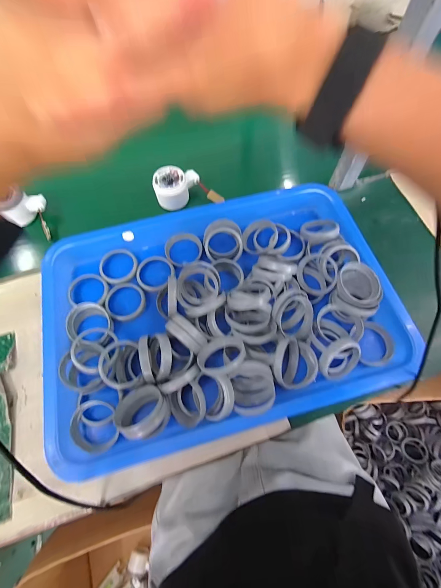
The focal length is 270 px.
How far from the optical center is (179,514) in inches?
16.71

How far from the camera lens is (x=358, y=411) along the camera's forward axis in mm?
799

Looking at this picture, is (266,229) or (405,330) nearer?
(405,330)

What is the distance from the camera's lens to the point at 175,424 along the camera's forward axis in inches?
12.92

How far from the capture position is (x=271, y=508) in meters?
0.39

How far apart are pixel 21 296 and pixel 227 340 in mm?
337

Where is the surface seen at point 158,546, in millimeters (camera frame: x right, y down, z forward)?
(-96, 391, 418)

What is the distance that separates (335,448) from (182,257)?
0.39 meters

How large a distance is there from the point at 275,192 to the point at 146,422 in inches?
15.95

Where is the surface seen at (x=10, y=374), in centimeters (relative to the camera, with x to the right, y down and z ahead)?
(-28.6, 11.0, 36.7)

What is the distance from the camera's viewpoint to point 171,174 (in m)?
0.47

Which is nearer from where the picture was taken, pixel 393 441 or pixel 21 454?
pixel 21 454

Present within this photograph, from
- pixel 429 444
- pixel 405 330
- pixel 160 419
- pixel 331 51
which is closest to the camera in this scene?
pixel 331 51

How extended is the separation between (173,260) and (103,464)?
28.3 cm

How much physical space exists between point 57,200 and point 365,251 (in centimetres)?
52.9

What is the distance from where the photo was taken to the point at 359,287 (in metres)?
0.39

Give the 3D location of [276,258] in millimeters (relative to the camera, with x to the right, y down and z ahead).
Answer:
(88, -55, 425)

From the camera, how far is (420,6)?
0.27 metres

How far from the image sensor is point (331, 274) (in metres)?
0.39

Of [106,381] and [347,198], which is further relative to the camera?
[347,198]

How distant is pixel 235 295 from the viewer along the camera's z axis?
35.5 centimetres

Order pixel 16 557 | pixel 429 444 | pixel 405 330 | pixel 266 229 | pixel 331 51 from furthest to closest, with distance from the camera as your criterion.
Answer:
pixel 16 557 → pixel 429 444 → pixel 266 229 → pixel 405 330 → pixel 331 51

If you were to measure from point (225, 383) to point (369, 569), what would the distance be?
12.24 inches
